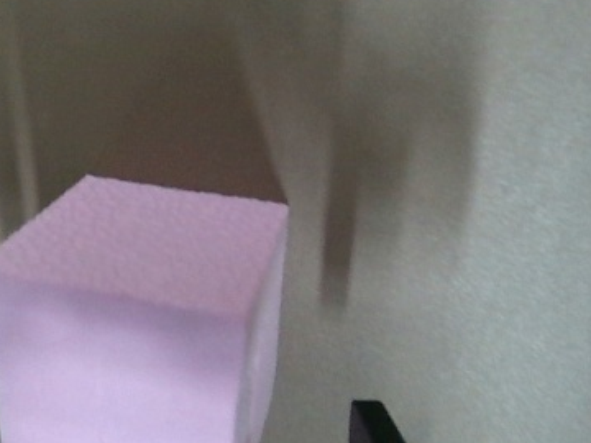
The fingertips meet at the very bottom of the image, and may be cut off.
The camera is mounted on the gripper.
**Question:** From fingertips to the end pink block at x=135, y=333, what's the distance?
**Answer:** 50 mm in a straight line.

